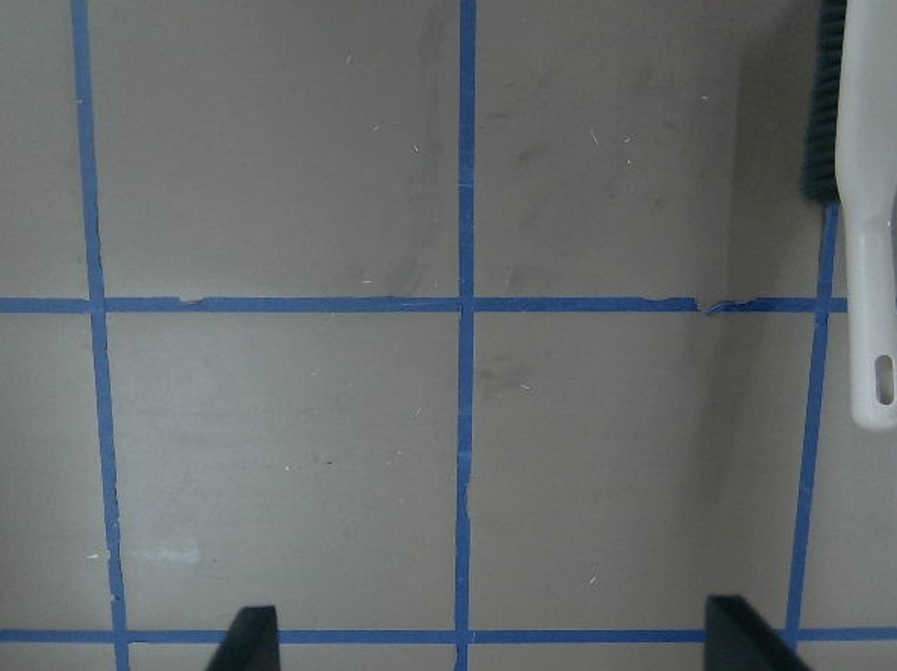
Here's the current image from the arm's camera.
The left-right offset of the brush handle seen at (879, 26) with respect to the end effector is 9.1 inches right.
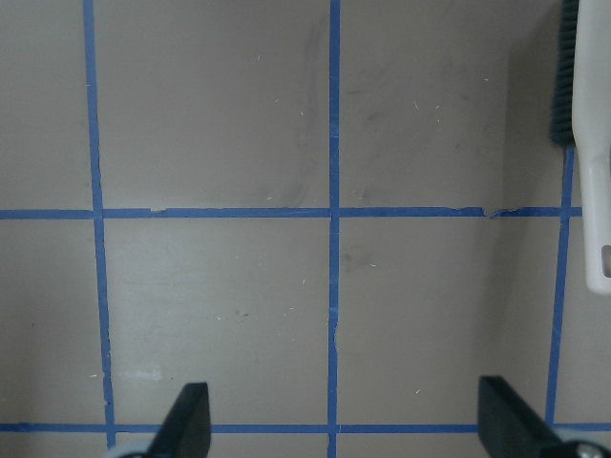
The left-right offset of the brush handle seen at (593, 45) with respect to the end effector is 9.2 inches right.
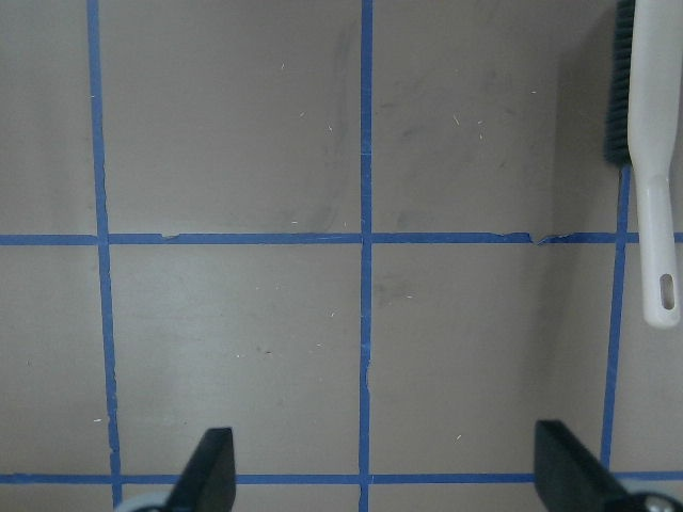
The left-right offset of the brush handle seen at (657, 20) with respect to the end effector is 9.1 inches right.
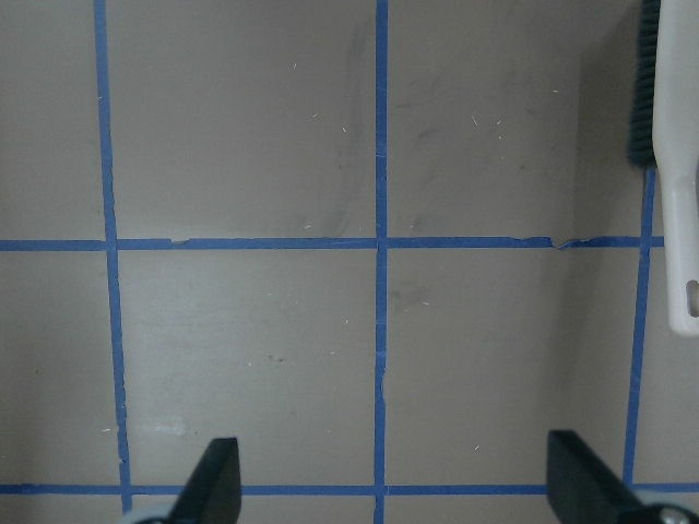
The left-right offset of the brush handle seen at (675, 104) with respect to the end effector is 9.2 inches right.
